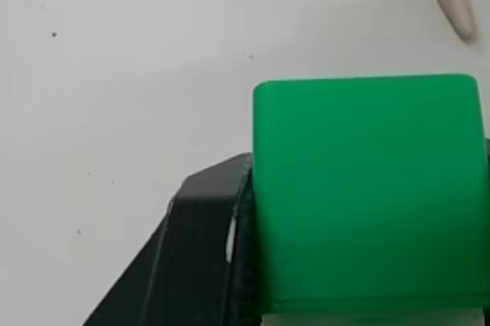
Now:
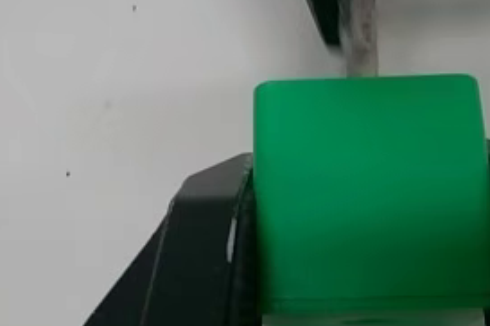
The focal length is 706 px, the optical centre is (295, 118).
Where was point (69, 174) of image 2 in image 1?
[55, 31]
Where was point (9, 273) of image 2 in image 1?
[10, 118]
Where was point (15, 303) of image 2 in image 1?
[17, 142]
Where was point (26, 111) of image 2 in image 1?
out of view
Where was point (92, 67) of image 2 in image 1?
out of view
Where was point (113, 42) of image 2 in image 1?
out of view
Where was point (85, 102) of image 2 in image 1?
out of view
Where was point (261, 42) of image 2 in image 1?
out of view
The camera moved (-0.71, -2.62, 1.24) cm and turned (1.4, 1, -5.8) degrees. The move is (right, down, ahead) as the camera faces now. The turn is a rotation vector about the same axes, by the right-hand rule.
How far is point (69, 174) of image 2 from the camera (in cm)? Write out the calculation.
Same point in image 1: (55, 31)
Lens distortion: small
Without the rotation = (55, 31) rotated by (-1.4, -1, 5.8) degrees = (51, 23)
Shift in y = 23 - 174 = -151 px
Pixels from centre = 23 - 118 = -95 px
Depth = (focal length · move down - pixels from centre · move ahead) / shift = (706 · (-2.62) - (-95) · 1.24) / (-151) = (-1849.72 - (-117.8)) / (-151) = -1731.92 / (-151) = 11.5 cm
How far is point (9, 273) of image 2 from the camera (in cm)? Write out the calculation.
Same point in image 1: (10, 118)
Lens distortion: small
Without the rotation = (10, 118) rotated by (-1.4, -1, 5.8) degrees = (-4, 106)
Shift in y = 106 - 273 = -167 px
Pixels from centre = 106 - 118 = -12 px
Depth = (focal length · move down - pixels from centre · move ahead) / shift = (706 · (-2.62) - (-12) · 1.24) / (-167) = (-1849.72 - (-14.88)) / (-167) = -1834.84 / (-167) = 11.0 cm
